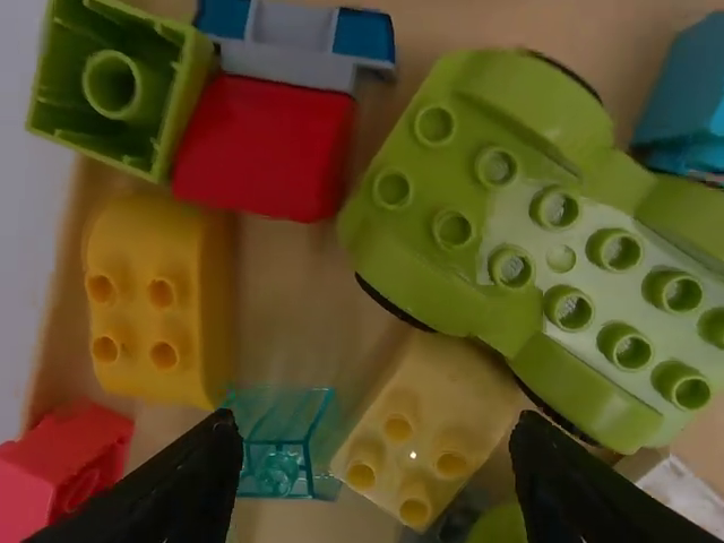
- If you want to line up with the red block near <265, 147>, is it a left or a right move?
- I'm going with left.
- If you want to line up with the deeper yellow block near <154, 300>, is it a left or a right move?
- I'm going with left.
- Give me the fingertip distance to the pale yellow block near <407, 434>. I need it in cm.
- That's about 2.1cm.
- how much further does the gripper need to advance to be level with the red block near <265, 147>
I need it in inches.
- Around 1.1in forward.
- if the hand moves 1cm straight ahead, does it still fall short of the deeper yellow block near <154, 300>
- Yes.
